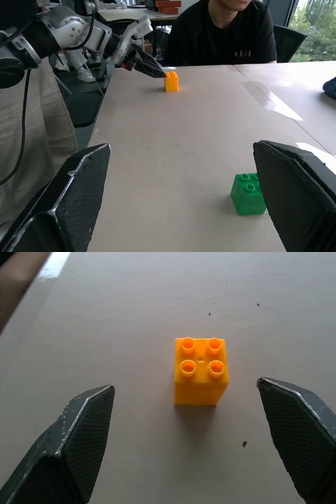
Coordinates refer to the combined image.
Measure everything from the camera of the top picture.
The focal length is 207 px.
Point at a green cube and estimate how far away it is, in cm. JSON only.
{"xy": [248, 195], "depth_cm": 20.5}
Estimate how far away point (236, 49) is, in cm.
81.7
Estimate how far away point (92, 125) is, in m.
0.388
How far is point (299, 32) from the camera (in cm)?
83.3
